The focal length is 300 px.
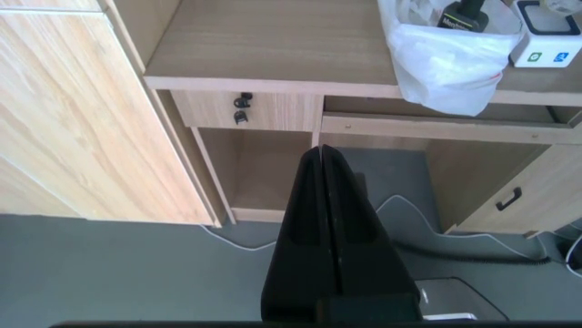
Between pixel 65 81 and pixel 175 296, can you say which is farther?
pixel 175 296

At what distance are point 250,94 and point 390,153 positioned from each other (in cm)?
92.1

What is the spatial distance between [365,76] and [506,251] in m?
0.975

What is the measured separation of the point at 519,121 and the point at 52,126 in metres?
0.987

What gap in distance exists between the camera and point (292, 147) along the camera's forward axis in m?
1.190

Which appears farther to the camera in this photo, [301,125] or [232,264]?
[232,264]

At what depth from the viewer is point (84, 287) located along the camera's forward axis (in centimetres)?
101.1

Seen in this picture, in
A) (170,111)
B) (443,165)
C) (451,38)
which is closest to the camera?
(451,38)

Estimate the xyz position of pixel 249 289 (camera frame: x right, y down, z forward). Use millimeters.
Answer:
(-126, 400, 1001)

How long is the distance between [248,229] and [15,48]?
819mm

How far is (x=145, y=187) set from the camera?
84.0cm

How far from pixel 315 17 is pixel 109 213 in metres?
0.892

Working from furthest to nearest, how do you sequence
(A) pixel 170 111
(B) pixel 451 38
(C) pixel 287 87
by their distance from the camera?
(A) pixel 170 111 → (C) pixel 287 87 → (B) pixel 451 38

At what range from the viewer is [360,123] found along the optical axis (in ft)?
2.013

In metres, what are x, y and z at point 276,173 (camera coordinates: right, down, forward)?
(-0.039, 0.013, 1.114)

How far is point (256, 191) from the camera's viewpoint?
1.067 m

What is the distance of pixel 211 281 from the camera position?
1.016 meters

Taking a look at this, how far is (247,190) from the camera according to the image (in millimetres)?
1069

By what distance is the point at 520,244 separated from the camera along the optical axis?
1085mm

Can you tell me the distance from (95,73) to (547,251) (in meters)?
1.473

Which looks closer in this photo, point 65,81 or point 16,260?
point 65,81

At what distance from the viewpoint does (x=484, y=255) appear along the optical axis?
41.84 inches

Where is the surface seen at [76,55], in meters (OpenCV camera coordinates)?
(-0.348, -0.191, 0.492)
